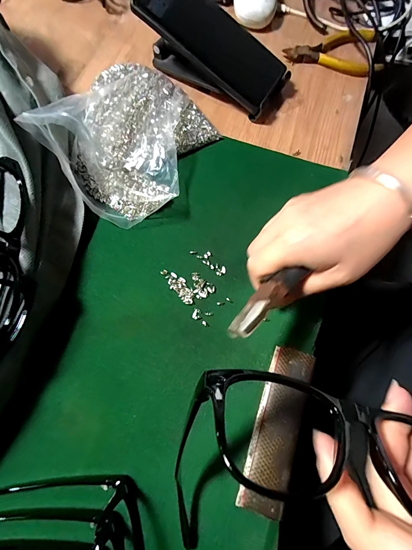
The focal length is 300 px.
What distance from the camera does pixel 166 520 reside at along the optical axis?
0.692ft

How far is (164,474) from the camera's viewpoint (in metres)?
0.219

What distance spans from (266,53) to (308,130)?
0.100 m

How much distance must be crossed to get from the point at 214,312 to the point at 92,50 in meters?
0.370

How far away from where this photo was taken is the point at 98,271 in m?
0.277

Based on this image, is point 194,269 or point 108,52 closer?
point 194,269

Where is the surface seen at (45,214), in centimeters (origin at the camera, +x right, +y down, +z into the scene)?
(-14.1, -5.3, 26.0)

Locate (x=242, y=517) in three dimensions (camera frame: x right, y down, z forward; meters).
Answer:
(0.026, 0.175, 0.215)

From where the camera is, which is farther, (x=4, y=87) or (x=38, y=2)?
(x=38, y=2)

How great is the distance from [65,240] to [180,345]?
140 millimetres

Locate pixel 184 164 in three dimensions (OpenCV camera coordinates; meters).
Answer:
(-0.022, -0.117, 0.315)

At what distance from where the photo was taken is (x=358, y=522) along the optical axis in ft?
0.418

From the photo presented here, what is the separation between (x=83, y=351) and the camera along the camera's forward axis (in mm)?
254

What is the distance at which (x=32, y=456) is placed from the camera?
223 mm

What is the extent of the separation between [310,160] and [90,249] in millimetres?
251

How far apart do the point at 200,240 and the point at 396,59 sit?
15.99 inches

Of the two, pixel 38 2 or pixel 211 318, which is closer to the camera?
pixel 211 318

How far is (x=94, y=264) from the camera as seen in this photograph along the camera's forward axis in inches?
11.02

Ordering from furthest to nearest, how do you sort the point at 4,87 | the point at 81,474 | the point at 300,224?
the point at 4,87 > the point at 81,474 > the point at 300,224

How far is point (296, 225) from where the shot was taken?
0.193 meters

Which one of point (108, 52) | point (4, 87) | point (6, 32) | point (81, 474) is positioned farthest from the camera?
point (108, 52)

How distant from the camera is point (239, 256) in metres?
0.282

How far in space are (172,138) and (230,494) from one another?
0.318 metres
